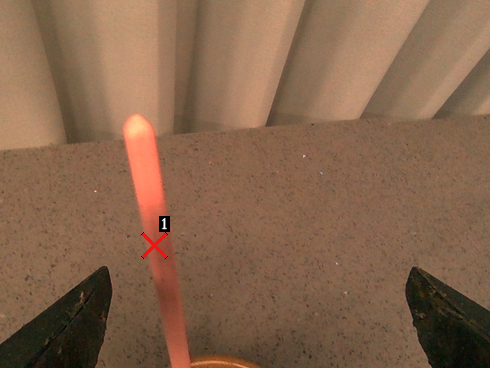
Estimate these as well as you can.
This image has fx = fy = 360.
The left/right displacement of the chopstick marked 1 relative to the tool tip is 2.6 centimeters left.
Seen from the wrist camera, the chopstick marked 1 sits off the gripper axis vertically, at 1.0 centimeters up.
